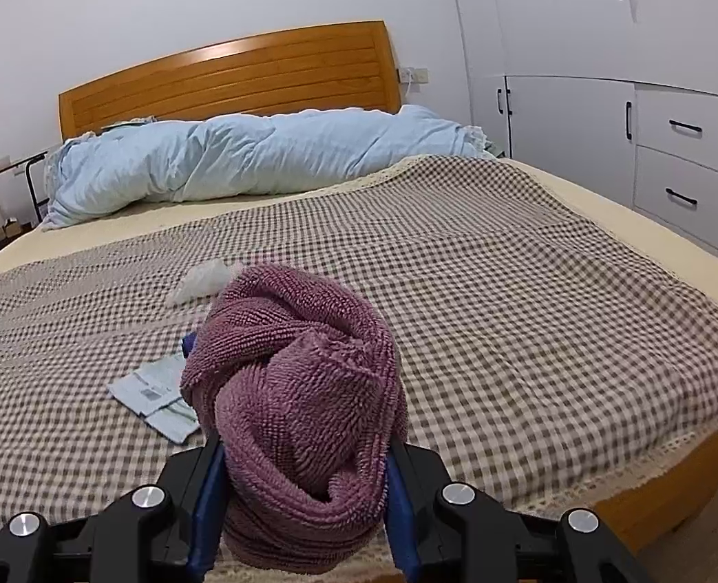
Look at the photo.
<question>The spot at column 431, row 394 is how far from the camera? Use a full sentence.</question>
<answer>The distance between the lens and the spot at column 431, row 394 is 34.5 centimeters.</answer>
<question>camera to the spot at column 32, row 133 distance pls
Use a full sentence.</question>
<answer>Measured from the camera, the spot at column 32, row 133 is 172.4 centimeters away.</answer>
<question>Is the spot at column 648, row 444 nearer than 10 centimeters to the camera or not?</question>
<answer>no</answer>
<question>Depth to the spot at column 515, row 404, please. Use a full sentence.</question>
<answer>From where the picture was taken, the spot at column 515, row 404 is about 32.1 centimeters away.</answer>
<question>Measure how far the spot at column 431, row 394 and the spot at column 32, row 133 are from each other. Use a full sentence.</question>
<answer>Between the spot at column 431, row 394 and the spot at column 32, row 133, the distance is 250.9 centimeters.</answer>
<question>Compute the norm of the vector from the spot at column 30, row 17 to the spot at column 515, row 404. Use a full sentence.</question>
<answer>The spot at column 30, row 17 and the spot at column 515, row 404 sit about 275.6 centimeters from each other.</answer>
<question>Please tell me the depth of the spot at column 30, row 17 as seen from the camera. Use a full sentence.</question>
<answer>The depth of the spot at column 30, row 17 is 144.8 centimeters.</answer>
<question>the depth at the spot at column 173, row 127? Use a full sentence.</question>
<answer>The distance between the lens and the spot at column 173, row 127 is 121.7 centimeters.</answer>
